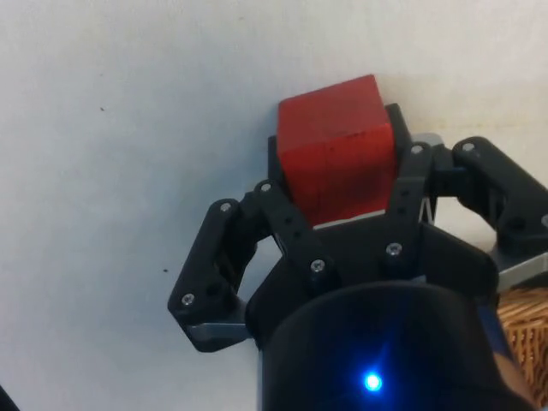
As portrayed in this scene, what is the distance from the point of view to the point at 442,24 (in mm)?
239

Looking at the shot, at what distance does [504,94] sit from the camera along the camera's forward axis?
10.18 inches

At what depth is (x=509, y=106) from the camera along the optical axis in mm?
262

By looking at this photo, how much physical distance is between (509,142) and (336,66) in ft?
0.33

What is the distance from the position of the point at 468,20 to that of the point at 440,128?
0.179ft

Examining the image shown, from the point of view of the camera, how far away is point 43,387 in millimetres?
418

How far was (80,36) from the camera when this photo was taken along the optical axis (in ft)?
0.80

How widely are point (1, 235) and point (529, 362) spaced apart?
14.10 inches

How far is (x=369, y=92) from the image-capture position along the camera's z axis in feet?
0.81

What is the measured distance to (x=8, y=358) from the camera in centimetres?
39.6

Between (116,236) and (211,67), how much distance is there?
0.13 metres

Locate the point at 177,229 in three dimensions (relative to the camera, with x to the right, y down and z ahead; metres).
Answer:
(-0.059, 0.009, 0.315)

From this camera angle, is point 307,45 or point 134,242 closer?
point 307,45

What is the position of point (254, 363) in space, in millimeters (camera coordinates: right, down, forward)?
(-16, 113, 396)

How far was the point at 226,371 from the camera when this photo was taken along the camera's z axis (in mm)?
402

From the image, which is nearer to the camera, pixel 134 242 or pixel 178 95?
pixel 178 95

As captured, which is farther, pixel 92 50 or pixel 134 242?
pixel 134 242

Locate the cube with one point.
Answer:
[331,141]
